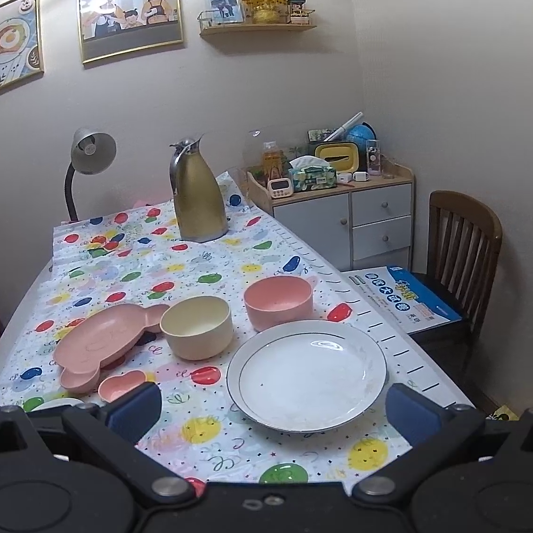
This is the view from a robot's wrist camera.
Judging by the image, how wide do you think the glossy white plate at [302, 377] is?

The glossy white plate at [302, 377] is roughly 199 millimeters across.

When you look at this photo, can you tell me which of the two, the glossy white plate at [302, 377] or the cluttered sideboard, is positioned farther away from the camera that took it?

Given the glossy white plate at [302, 377] and the cluttered sideboard, the farther one from the lens is the cluttered sideboard.

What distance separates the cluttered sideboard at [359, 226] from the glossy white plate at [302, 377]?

The 3D distance between the cluttered sideboard at [359, 226] and the glossy white plate at [302, 377] comes to 919 millimeters.

